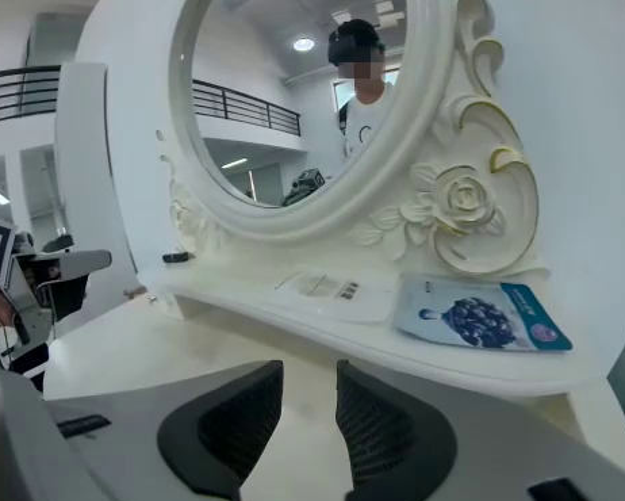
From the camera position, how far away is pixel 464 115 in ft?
0.49

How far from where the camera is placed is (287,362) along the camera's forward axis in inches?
9.63

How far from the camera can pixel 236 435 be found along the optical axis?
0.197 ft

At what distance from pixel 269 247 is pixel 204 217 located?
175mm

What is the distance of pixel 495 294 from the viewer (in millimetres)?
165

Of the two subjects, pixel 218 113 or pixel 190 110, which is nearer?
pixel 190 110

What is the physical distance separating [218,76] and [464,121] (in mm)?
5014

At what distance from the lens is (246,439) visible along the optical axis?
6.5 cm

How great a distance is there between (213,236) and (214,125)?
172.09 inches

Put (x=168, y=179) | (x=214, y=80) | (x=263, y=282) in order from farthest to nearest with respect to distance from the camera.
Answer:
(x=214, y=80) → (x=168, y=179) → (x=263, y=282)

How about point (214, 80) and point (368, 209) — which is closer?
point (368, 209)

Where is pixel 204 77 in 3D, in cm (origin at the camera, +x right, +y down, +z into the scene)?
(-207.1, -340.5, 305.0)

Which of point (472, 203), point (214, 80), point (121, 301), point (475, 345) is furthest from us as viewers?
point (214, 80)

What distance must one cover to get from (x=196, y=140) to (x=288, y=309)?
407mm

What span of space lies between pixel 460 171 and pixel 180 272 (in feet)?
1.61

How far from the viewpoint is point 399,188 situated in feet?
0.68

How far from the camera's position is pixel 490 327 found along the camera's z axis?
12.9 cm

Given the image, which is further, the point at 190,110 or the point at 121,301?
the point at 121,301

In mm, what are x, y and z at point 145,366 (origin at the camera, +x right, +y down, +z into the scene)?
(-258, 177, 234)

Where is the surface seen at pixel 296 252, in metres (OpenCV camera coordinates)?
(-0.023, 0.003, 0.302)

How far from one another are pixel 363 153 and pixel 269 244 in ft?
0.62

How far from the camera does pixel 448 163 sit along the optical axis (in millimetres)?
173

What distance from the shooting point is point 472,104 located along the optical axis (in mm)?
140
